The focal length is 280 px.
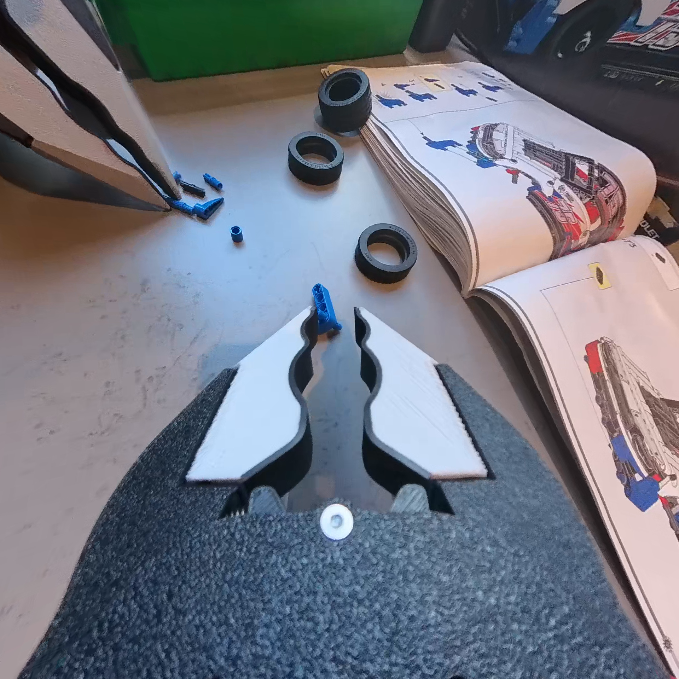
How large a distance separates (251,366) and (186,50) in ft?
0.948

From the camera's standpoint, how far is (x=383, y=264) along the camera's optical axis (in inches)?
7.47

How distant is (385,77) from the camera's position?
27.7 cm

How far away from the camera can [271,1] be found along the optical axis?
0.738 feet

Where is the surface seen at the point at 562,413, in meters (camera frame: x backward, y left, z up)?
(-0.161, -0.126, -0.042)

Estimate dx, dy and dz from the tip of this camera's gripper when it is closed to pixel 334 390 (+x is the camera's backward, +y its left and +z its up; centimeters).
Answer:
(-1.5, 0.3, -4.4)

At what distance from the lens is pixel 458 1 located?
0.294 meters

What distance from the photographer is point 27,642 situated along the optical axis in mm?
111

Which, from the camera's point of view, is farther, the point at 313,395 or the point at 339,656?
the point at 313,395

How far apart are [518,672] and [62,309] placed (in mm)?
224

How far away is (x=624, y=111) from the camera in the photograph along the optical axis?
0.811 feet

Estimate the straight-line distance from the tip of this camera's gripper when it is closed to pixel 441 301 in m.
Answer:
0.090

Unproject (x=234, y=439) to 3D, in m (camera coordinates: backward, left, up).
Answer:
(-0.071, 0.026, -0.025)

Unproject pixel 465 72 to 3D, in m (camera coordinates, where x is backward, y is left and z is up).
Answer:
(-0.306, -0.136, 0.287)

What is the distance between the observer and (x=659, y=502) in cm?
16.9

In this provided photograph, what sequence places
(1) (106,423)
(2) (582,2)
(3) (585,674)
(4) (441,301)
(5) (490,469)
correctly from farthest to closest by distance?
(2) (582,2)
(4) (441,301)
(1) (106,423)
(5) (490,469)
(3) (585,674)

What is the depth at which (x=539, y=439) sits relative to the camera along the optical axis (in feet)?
0.580

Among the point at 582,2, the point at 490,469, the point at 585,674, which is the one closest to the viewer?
the point at 585,674

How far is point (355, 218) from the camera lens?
0.219 metres

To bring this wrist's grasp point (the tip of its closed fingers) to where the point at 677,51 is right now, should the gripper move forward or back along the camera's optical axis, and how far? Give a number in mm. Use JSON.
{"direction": "forward", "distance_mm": 61}

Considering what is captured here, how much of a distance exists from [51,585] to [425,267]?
258mm

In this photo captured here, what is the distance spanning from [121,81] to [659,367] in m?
0.387

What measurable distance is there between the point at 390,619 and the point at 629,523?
0.204 m

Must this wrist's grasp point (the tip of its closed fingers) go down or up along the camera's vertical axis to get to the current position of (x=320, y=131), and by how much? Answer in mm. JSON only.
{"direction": "up", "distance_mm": 168}

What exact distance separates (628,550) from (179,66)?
1.481ft

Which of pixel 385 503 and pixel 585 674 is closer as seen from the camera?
pixel 585 674

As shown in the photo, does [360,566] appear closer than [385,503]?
Yes
